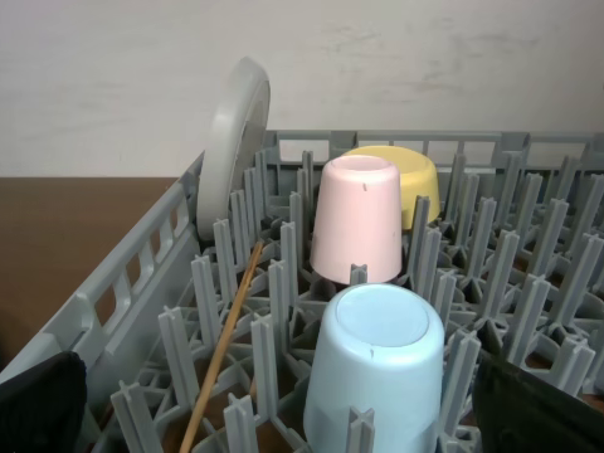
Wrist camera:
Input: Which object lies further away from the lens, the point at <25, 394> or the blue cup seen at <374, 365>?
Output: blue cup seen at <374, 365>
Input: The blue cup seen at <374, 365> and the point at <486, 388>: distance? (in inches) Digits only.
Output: 3.7
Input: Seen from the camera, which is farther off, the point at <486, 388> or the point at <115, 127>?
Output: point at <115, 127>
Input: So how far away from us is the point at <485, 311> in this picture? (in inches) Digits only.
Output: 13.0
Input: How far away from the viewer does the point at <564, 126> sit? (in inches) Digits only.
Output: 22.3
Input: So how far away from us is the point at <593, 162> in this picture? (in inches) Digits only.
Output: 18.5
